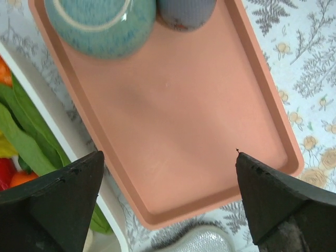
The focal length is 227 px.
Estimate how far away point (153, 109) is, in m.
0.297
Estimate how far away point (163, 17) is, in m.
0.259
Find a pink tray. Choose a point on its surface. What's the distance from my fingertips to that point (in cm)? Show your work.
Where the fingertips would meet: pixel (168, 156), depth ≈ 14.9 cm
Pink tray: pixel (262, 105), depth ≈ 29.0 cm
Forward = object depth - fingertip depth = 29.0 - 14.9 = 14.1 cm
Right of the fingertips ≈ 12.0 cm
Down from the fingertips ≈ -4.8 cm
Total distance = sqrt(forward^2 + right^2 + down^2) = sqrt(14.1^2 + 12.0^2 + (-4.8)^2) = 19.1 cm
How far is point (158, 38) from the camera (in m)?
0.282
